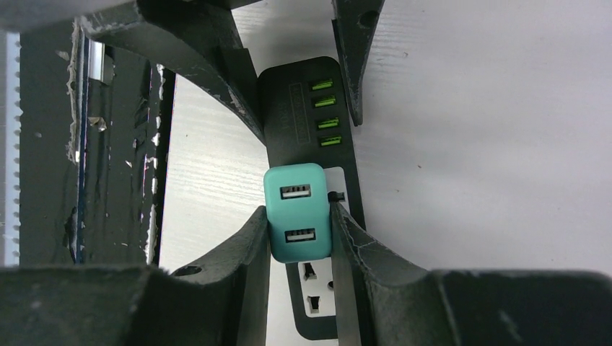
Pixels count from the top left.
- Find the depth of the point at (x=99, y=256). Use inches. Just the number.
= 9.4
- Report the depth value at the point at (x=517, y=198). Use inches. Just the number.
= 7.5
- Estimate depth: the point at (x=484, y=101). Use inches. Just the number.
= 7.4
